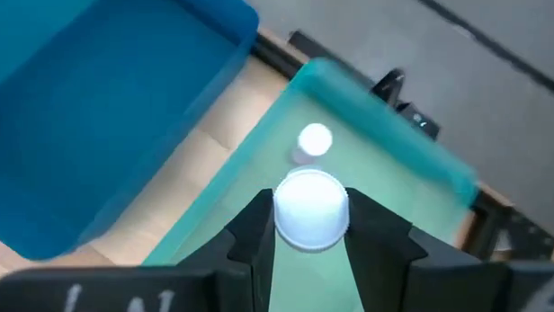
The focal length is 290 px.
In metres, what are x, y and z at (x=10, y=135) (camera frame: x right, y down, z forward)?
(-0.241, -0.019, 0.266)

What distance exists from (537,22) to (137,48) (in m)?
1.66

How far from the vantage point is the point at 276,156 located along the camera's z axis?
298 millimetres

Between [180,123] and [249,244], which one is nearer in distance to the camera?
[249,244]

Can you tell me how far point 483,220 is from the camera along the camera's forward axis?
30.0 centimetres

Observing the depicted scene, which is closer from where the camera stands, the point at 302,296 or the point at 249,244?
the point at 249,244

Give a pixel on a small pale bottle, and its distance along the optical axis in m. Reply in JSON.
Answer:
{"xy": [310, 208], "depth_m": 0.093}

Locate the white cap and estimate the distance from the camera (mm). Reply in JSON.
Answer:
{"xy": [310, 227], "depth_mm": 92}

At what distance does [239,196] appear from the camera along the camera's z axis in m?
0.28

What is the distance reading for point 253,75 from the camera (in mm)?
313

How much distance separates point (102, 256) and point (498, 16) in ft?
5.31

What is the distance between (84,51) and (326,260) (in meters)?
0.32

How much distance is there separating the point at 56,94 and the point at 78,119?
33 mm

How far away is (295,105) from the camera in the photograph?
31.2 cm

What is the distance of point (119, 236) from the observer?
0.26 meters

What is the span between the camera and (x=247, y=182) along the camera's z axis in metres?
0.29

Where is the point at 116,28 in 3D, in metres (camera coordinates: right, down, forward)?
(-0.166, -0.132, 0.302)

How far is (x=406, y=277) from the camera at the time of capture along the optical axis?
6.0cm

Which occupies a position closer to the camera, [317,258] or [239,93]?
[317,258]
